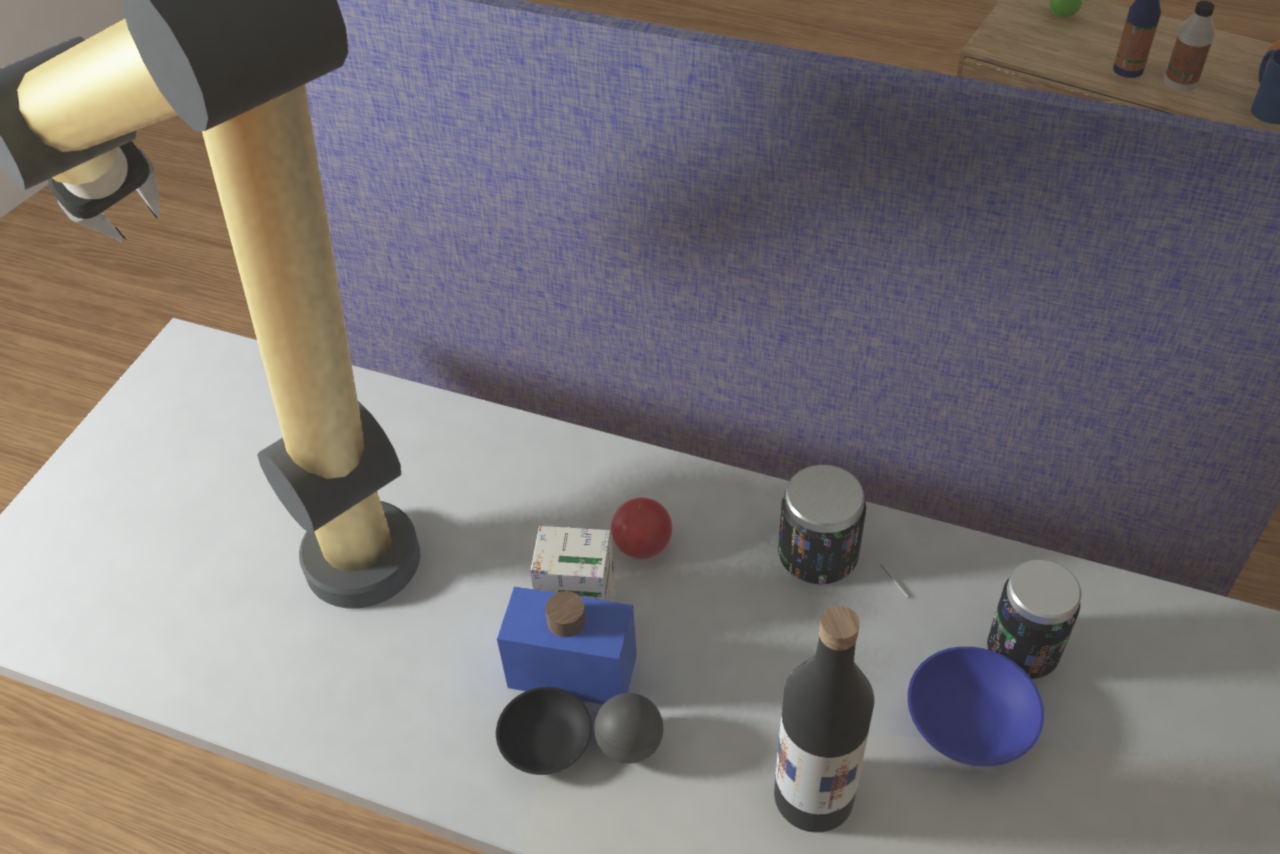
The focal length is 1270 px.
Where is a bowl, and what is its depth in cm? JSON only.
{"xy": [975, 706], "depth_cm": 126.3}
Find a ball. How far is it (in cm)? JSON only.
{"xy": [628, 728], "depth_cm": 119.5}
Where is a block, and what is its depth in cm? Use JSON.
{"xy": [572, 659], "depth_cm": 122.8}
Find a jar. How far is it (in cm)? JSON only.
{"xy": [821, 524], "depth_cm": 129.2}
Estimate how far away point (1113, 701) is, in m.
1.27
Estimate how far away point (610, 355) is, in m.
1.82
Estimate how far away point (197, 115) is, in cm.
81.5
